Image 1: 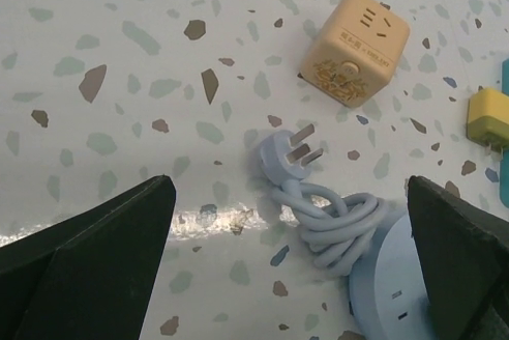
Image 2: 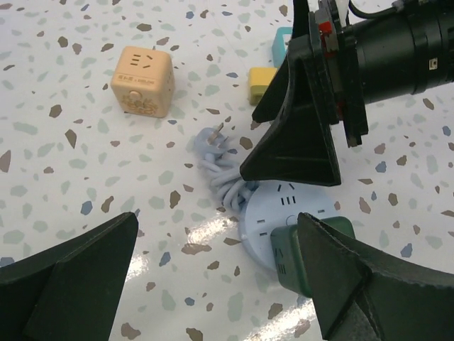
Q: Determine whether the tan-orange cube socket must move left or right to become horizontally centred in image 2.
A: right
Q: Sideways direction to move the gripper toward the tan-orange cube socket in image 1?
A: right
